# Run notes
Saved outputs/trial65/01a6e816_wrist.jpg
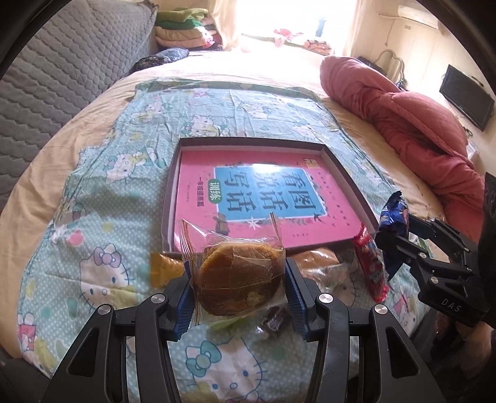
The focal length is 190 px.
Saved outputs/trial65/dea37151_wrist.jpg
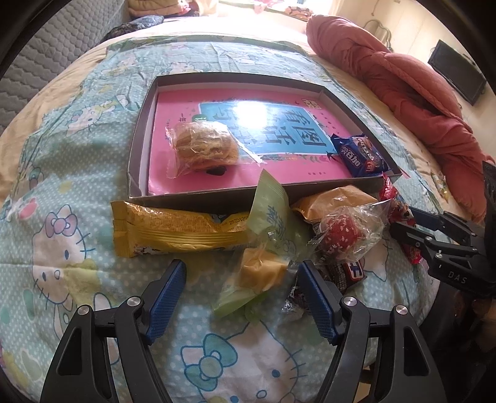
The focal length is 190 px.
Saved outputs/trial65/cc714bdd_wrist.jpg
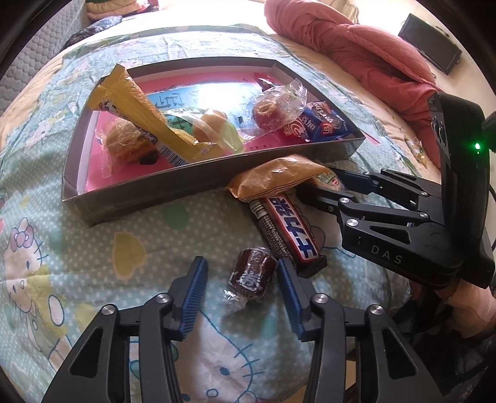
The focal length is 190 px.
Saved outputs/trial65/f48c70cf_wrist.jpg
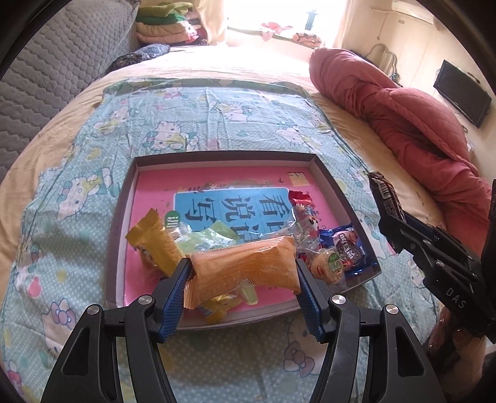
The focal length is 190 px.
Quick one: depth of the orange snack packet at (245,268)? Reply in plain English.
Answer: In this image, the depth of the orange snack packet at (245,268) is roughly 9.5 cm.
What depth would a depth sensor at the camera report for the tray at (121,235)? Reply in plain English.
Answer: Relative to the camera, the tray at (121,235) sits at a depth of 18.5 cm.
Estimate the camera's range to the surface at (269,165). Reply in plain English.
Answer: Measured from the camera, the surface at (269,165) is 30.9 cm away.
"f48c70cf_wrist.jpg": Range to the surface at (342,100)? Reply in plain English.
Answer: From the lens, the surface at (342,100) is about 59.0 cm away.
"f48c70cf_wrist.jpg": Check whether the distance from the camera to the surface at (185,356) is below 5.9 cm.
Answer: Nope
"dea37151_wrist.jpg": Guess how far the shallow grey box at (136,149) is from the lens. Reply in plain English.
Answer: From the lens, the shallow grey box at (136,149) is about 13.8 cm away.
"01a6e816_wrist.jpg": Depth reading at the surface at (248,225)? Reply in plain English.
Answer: From the lens, the surface at (248,225) is about 24.9 cm away.
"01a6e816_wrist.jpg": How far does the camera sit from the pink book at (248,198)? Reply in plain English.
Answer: Looking through the camera, the pink book at (248,198) is about 28.0 cm away.
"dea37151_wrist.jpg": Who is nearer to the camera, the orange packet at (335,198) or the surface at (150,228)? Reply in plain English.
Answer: Between the orange packet at (335,198) and the surface at (150,228), the one more in the foreground is the surface at (150,228).
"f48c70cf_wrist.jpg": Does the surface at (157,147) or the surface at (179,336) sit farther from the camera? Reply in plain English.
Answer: Of the surface at (157,147) and the surface at (179,336), the one sitting further away is the surface at (157,147).
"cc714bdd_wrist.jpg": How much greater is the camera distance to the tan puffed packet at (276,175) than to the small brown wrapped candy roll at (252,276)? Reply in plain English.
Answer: The extra depth of the tan puffed packet at (276,175) over the small brown wrapped candy roll at (252,276) is 2.6 cm.
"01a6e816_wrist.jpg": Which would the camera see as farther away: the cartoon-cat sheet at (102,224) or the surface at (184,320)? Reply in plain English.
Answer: Of the cartoon-cat sheet at (102,224) and the surface at (184,320), the more remote from the camera is the cartoon-cat sheet at (102,224).
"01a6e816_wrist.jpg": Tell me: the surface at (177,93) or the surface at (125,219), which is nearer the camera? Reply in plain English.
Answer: Comparing the surface at (177,93) with the surface at (125,219), the nearer to the camera is the surface at (125,219).
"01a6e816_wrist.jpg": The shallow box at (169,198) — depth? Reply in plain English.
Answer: The estimated depth of the shallow box at (169,198) from the camera is 23.5 cm.
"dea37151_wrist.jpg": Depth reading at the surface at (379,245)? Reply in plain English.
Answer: The camera depth at the surface at (379,245) is 16.4 cm.
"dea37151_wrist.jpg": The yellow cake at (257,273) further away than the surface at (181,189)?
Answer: Nope
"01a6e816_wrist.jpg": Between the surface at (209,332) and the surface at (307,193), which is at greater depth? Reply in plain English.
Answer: For the surface at (209,332) versus the surface at (307,193), the deeper object is the surface at (307,193).
